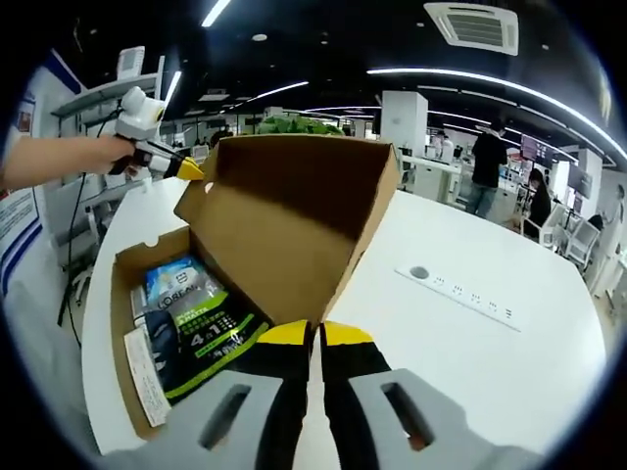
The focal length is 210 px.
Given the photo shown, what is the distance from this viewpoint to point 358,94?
4735mm

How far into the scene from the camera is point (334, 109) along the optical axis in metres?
5.417

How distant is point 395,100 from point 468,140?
99.25 inches

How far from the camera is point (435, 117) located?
476.5 centimetres

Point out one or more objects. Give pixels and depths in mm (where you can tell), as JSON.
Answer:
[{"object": "pale blue packet", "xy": [176, 279], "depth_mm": 263}, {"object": "socket strip", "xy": [460, 289], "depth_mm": 306}, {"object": "white leaflet", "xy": [147, 377]}, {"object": "soft black-and-green pouch", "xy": [201, 323], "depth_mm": 173}, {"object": "open brown shoe box", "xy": [120, 294]}]

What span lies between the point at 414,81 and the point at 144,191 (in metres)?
5.404

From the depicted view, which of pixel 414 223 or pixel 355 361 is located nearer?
pixel 355 361

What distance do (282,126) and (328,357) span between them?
0.533 meters

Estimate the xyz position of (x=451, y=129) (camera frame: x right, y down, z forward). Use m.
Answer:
(4.090, -3.052, 4.629)

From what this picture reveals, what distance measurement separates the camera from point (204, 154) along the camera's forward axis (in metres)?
4.479

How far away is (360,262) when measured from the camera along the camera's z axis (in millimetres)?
392

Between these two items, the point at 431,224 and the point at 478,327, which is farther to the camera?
the point at 431,224

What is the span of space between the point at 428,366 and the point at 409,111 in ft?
18.661

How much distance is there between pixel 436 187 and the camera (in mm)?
2517

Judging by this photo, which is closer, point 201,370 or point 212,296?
point 201,370

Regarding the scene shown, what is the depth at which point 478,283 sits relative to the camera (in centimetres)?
31.4

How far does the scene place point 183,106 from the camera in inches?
174.10

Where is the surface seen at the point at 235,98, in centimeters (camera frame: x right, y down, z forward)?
(-234.6, -397.7, 490.6)
